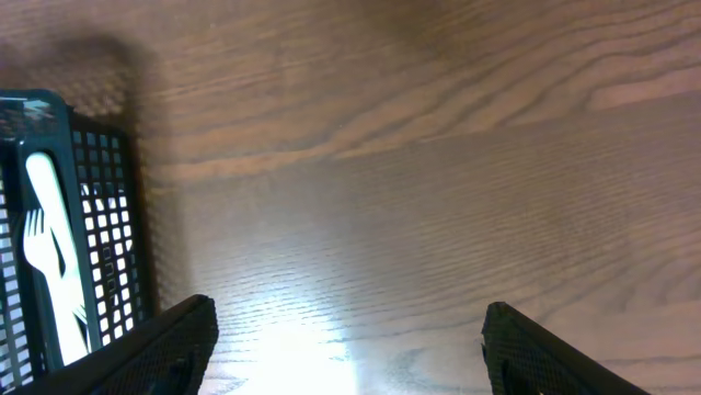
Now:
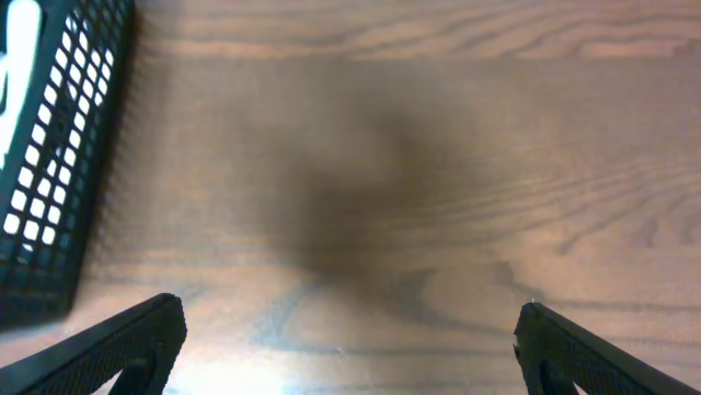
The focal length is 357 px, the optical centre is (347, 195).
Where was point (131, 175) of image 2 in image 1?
[175, 298]
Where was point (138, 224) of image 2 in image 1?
hidden
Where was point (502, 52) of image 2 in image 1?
[497, 120]
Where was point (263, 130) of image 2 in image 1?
[269, 246]
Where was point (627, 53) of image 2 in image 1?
[646, 95]
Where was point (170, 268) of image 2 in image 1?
[223, 365]
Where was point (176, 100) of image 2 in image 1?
[190, 227]
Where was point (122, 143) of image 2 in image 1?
[159, 273]
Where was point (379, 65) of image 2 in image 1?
[367, 160]
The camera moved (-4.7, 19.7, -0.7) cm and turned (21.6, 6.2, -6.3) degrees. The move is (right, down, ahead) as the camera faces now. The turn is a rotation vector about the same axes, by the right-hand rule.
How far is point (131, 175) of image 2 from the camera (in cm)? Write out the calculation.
Same point in image 1: (175, 298)
Lens distortion: small
With the camera's turn undone = (175, 298) rotated by (-21.6, -6.2, 6.3) degrees = (59, 456)
Disparity in y = 456 - 175 = 281 px
Pixels from centre = 456 - 195 = 261 px
Depth = (focal length * move down - pixels from centre * move ahead) / disparity = (357 * 19.7 - 261 * (-0.7)) / 281 = (7032.9 - (-182.7)) / 281 = 7215.6 / 281 = 25.7 cm
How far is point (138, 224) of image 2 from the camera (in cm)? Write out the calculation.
Same point in image 1: hidden, so can't triangulate
Estimated depth ~ 24.6 cm
